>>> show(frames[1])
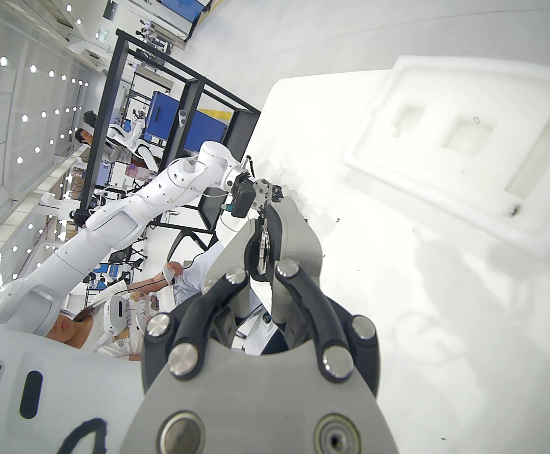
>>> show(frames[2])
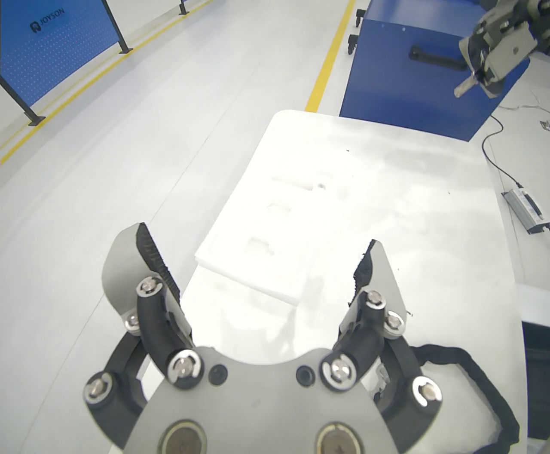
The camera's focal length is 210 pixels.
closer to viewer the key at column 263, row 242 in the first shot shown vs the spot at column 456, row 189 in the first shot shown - The key at column 263, row 242 in the first shot shown.
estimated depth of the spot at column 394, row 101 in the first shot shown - 33.7 cm.
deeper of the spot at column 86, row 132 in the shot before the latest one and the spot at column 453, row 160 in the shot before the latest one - The spot at column 86, row 132 in the shot before the latest one.
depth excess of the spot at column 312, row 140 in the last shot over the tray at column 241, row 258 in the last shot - 20.0 cm.
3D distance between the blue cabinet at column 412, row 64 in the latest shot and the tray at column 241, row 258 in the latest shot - 65.1 cm.
